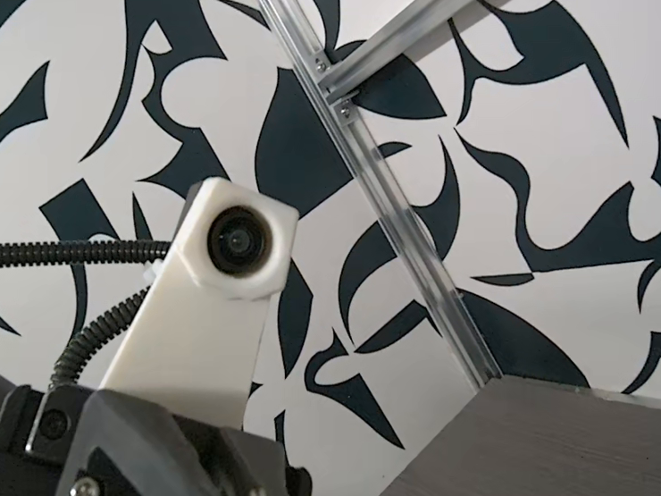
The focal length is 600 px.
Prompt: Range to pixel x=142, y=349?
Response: 163 millimetres

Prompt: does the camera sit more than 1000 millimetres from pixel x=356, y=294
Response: No

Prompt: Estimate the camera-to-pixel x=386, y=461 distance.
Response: 763 millimetres

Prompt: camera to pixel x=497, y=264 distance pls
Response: 704 millimetres

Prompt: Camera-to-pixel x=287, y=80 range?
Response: 744 millimetres

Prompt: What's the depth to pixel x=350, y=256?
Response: 764 millimetres

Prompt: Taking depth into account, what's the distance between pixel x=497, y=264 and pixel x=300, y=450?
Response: 305 millimetres

